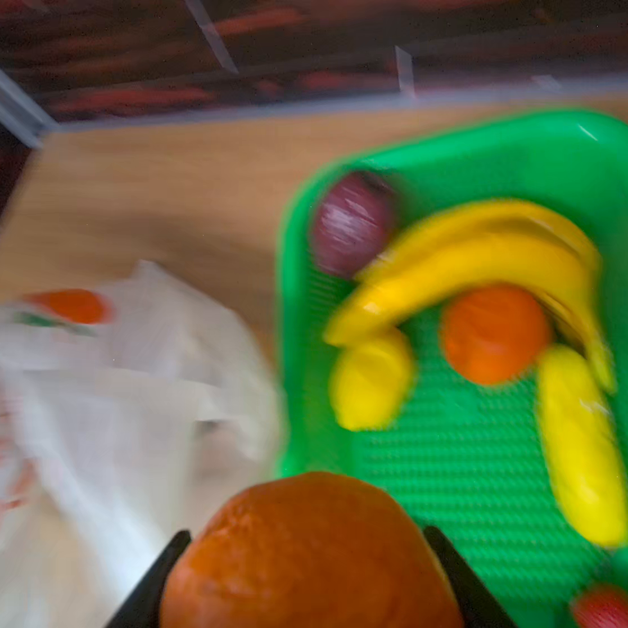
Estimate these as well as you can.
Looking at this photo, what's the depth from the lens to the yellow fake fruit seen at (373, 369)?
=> About 29.8 cm from the camera.
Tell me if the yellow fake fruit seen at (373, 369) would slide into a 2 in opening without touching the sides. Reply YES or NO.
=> NO.
